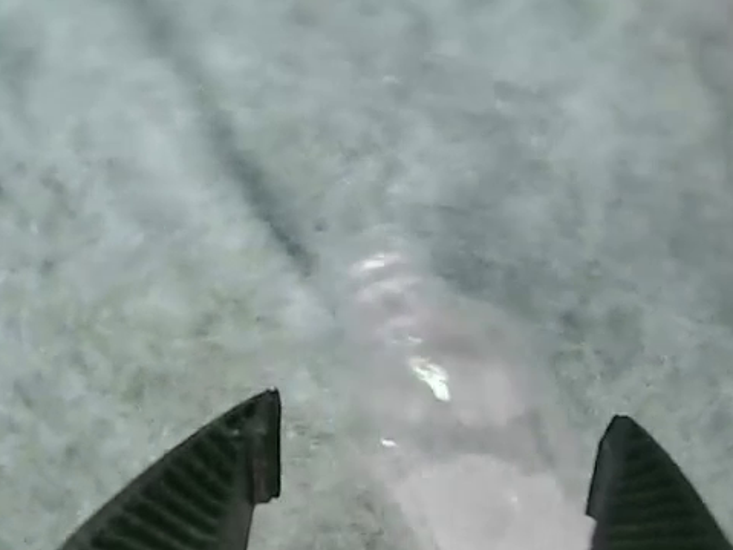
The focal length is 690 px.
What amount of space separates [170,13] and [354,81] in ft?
0.11

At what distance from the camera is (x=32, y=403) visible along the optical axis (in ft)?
0.52

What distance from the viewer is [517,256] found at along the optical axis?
142 millimetres

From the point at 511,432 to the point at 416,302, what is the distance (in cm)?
4.1

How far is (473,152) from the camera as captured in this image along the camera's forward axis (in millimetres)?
134

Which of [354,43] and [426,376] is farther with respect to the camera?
[426,376]

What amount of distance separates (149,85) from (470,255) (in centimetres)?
7.0

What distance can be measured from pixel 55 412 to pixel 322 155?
3.48 inches

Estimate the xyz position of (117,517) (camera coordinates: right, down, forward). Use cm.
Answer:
(-3.5, 3.4, 9.5)

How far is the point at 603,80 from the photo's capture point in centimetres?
12.8

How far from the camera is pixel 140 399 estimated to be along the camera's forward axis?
0.16 metres

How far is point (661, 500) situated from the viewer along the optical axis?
0.334 ft

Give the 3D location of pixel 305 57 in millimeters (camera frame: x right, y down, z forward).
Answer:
(-11, -39, 126)

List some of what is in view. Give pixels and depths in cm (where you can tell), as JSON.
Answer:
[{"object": "clear bottle", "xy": [458, 527]}, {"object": "carpet", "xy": [31, 169], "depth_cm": 13.5}]

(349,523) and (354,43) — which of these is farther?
(349,523)

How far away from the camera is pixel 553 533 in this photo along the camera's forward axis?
17.3 centimetres

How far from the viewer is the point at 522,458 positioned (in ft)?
0.54

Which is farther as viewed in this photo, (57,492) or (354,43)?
(57,492)
